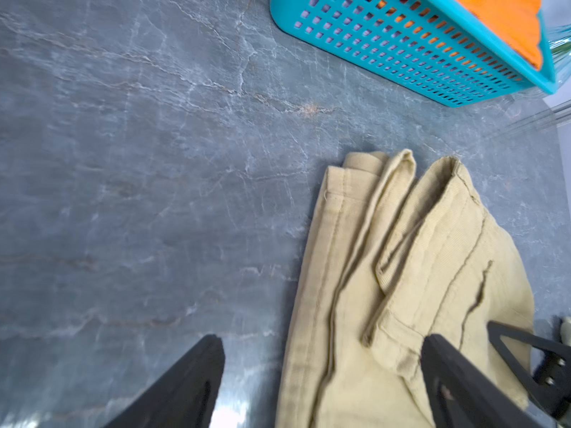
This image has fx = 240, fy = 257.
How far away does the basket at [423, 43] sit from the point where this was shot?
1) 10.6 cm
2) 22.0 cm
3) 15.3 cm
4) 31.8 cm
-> 2
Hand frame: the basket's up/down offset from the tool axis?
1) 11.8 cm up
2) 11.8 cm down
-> 1
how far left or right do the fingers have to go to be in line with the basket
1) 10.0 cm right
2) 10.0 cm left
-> 1
